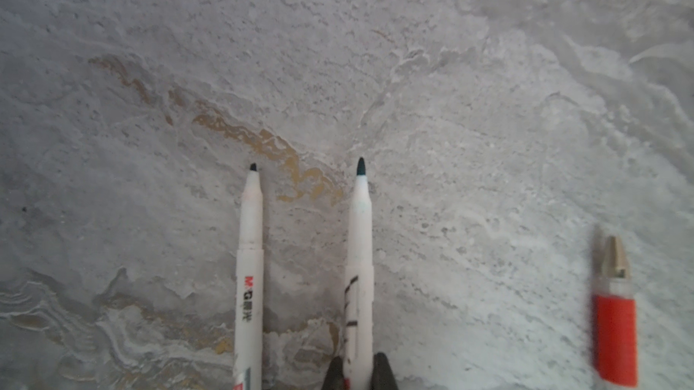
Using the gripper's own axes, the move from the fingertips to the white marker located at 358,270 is 0.1 centimeters to the right, 3.5 centimeters up and 0.9 centimeters forward.
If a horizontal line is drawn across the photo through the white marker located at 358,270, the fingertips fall below it.
